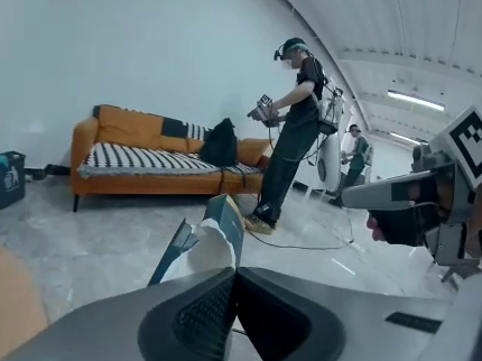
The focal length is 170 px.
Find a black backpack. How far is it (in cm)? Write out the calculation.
Position in the image: (218, 151)
Edge pixels: (218, 125), (218, 166)
Size in pixels = 166 - 125 = 41 px
Actual size ≈ 33.8 cm
Distance from the camera = focal length · actual size / size in pixels = 170 · 33.8 / 41 = 140.1 cm
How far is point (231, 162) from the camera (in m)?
1.414
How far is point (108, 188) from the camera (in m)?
0.849
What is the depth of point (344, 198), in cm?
17.9
